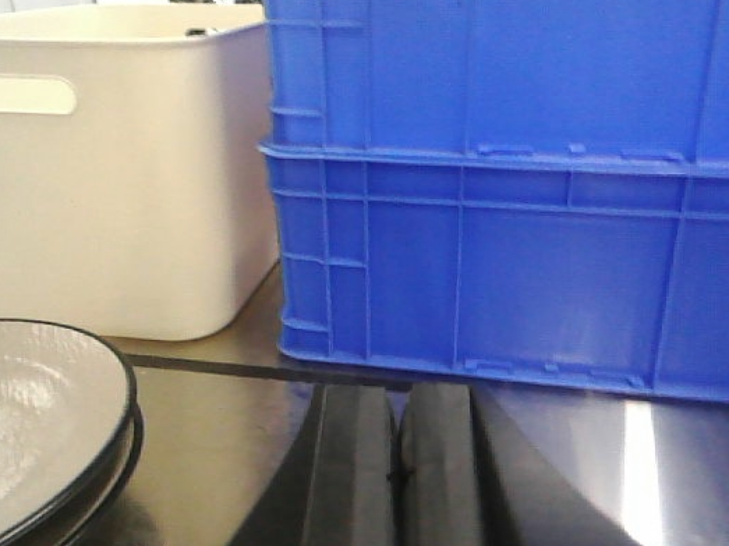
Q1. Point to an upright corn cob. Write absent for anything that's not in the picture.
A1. absent

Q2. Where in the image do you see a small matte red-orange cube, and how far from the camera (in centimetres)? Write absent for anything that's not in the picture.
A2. absent

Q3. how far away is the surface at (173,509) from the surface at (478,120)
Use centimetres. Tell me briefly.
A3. Approximately 28.3 centimeters.

